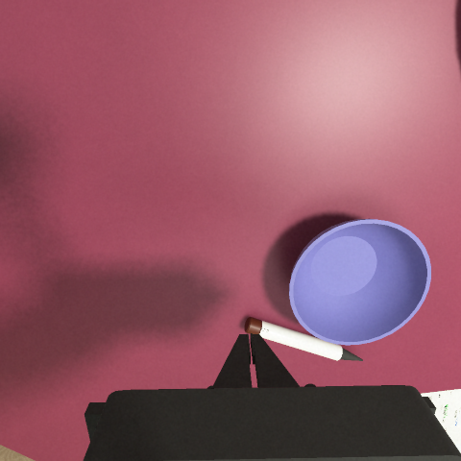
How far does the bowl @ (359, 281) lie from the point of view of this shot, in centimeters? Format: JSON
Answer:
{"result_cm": 28.3}
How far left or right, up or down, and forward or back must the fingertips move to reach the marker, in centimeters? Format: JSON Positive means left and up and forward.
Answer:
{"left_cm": -5.2, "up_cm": -7.9, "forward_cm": 9.4}
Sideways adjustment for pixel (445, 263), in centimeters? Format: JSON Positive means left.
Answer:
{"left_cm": -17.6}
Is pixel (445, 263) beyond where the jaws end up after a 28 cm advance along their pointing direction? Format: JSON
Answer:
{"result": false}
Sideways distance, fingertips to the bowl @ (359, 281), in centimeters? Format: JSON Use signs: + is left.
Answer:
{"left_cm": -10.3}
